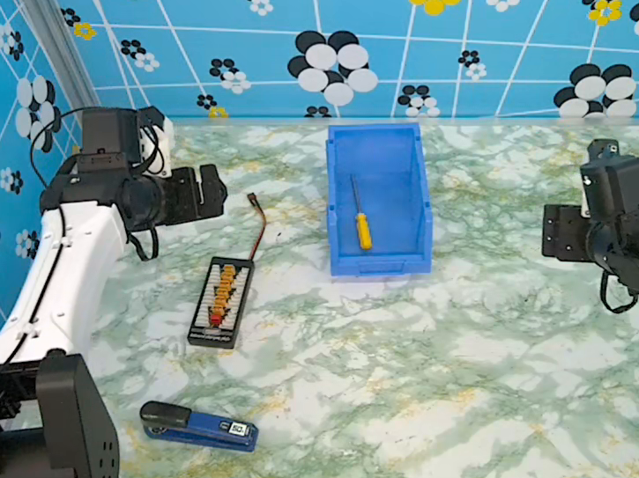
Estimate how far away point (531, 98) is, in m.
1.236
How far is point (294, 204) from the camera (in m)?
1.107
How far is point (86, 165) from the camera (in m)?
0.666
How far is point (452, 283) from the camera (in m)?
1.011
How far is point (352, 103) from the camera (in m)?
1.239
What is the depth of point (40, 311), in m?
0.488
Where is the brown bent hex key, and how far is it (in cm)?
(250, 195), 111.5 cm
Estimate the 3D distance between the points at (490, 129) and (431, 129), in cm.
11.1
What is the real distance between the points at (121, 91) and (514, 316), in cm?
82.1
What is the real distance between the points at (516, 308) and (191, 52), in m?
0.705
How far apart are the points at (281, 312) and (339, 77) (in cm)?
45.3
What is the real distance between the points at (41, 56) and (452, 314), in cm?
80.3
